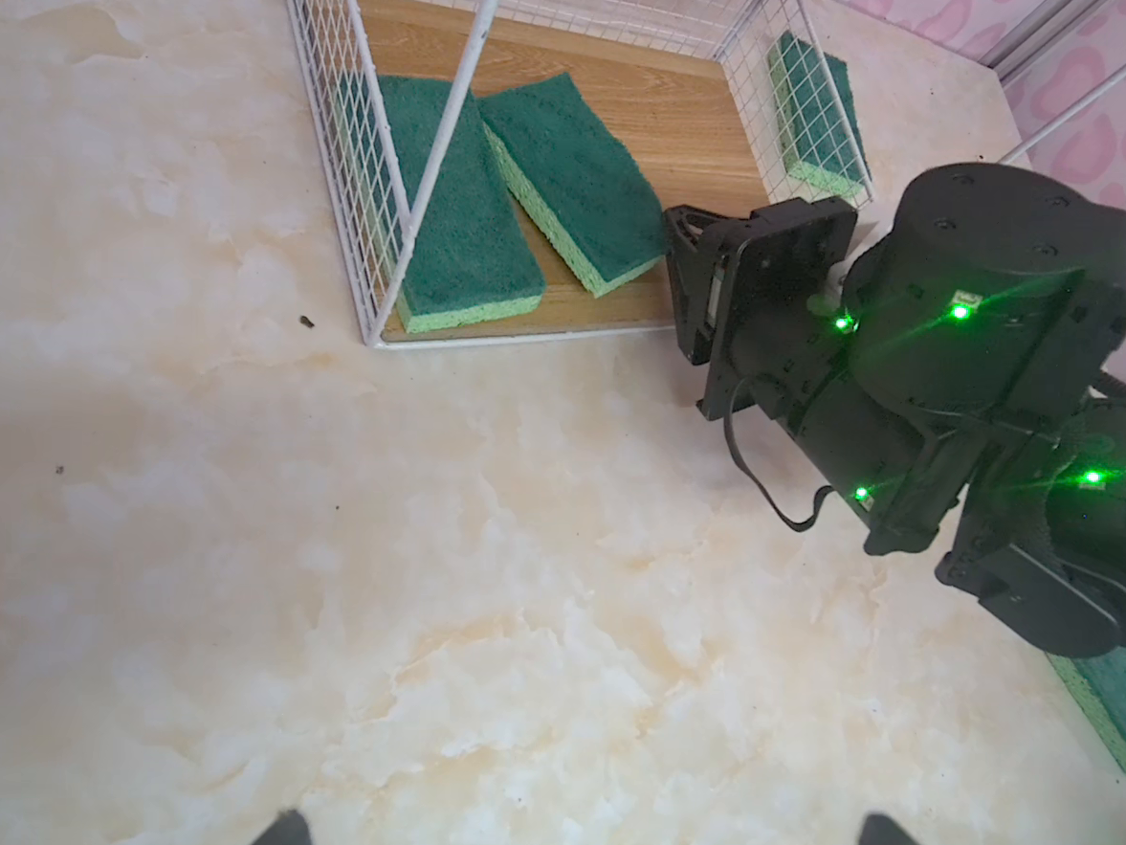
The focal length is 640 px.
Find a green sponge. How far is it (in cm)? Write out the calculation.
Location: (580, 187)
Edges: (508, 90), (644, 271)
Apparent span = sqrt((644 - 508)^2 + (271 - 90)^2) = 226 px
Actual span: about 11.5 cm
Distance from the camera = focal length * actual span / apparent span = 640 * 11.5 / 226 = 32.6 cm
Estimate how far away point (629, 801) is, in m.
0.302
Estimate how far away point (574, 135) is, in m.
0.355
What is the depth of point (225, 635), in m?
0.246
